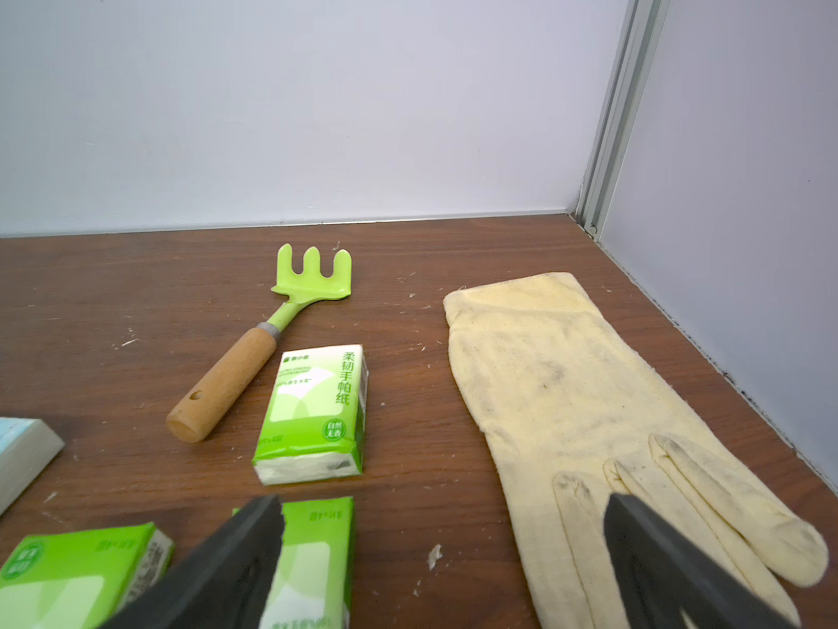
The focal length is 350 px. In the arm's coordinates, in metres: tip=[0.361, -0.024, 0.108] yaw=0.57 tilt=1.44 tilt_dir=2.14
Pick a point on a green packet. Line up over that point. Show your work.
Green packet: pixel (318, 561)
Where the gripper would land: below the image
Error right in the image ≈ -0.049 m
Error up in the image ≈ 0.016 m
Image right, in the arm's axes = (cos(yaw), sin(yaw)) = (cos(0.57), sin(0.57)) = (0.842, 0.540)
Image up, in the arm's axes = (-sin(yaw), cos(yaw)) = (-0.540, 0.842)
Move = error right · image right + error up · image up = -0.049 · (0.842, 0.540) + 0.016 · (-0.540, 0.842) = (-0.050, -0.013) m
Goal = tip + move = (0.361, -0.024) + (-0.050, -0.013) = (0.311, -0.037) m
Length of the move = √((-0.050)² + (-0.013)²) = 0.052 m
Lined up before moving (within 0.02 m)? 0.052 ≥ 0.02, so no
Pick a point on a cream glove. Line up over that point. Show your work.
Cream glove: pixel (591, 408)
Where the gripper would land: below the image
Error right in the image ≈ 0.096 m
Error up in the image ≈ 0.102 m
Image right, in the arm's axes = (cos(yaw), sin(yaw)) = (cos(0.57), sin(0.57)) = (0.842, 0.540)
Image up, in the arm's axes = (-sin(yaw), cos(yaw)) = (-0.540, 0.842)
Move = error right · image right + error up · image up = 0.096 · (0.842, 0.540) + 0.102 · (-0.540, 0.842) = (0.026, 0.138) m
Goal = tip + move = (0.361, -0.024) + (0.026, 0.138) = (0.387, 0.114) m
Length of the move = √(0.026² + 0.138²) = 0.140 m
Lined up before moving (within 0.02 m)? 0.140 ≥ 0.02, so no
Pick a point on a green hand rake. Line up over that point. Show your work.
Green hand rake: pixel (292, 304)
Where the gripper would land: below the image
Error right in the image ≈ -0.121 m
Error up in the image ≈ 0.211 m
Image right, in the arm's axes = (cos(yaw), sin(yaw)) = (cos(0.57), sin(0.57)) = (0.842, 0.540)
Image up, in the arm's axes = (-sin(yaw), cos(yaw)) = (-0.540, 0.842)
Move = error right · image right + error up · image up = -0.121 · (0.842, 0.540) + 0.211 · (-0.540, 0.842) = (-0.216, 0.112) m
Goal = tip + move = (0.361, -0.024) + (-0.216, 0.112) = (0.145, 0.088) m
Length of the move = √((-0.216)² + 0.112²) = 0.243 m
Lined up before moving (within 0.02 m)? 0.243 ≥ 0.02, so no
